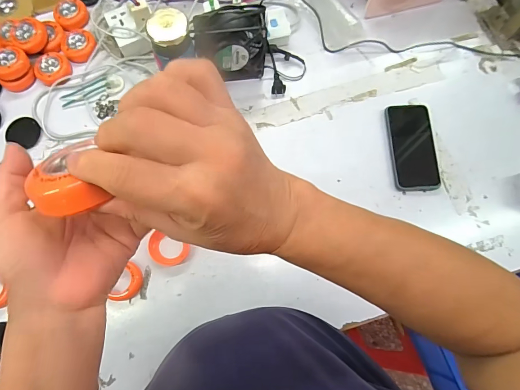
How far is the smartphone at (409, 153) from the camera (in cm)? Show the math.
Edge pixels: (406, 105), (419, 191)
Real size across the view ≈ 15.3 cm
Apparent size = √((419 - 406)² + (191 - 105)²) = 87 px
Focal length ≈ 320 px
Distance = focal length · real size / apparent size = 320 · 15.3 / 87 = 56.3 cm
